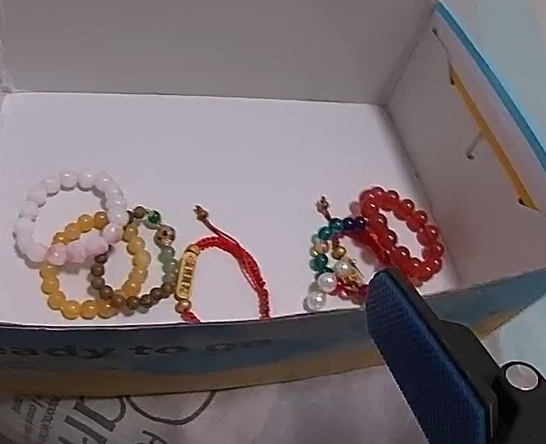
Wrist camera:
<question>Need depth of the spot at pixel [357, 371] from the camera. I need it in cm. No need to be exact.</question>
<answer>Somewhere near 30 centimeters.</answer>
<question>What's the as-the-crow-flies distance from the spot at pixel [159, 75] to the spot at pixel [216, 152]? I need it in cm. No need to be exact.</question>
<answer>Roughly 8 centimeters.</answer>
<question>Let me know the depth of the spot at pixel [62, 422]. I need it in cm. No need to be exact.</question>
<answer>Close to 25 centimeters.</answer>
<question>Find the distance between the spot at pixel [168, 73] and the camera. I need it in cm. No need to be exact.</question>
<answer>Maybe 35 centimeters.</answer>
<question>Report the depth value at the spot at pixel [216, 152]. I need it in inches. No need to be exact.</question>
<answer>It's about 14 inches away.</answer>
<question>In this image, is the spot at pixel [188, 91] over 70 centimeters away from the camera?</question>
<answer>No.</answer>
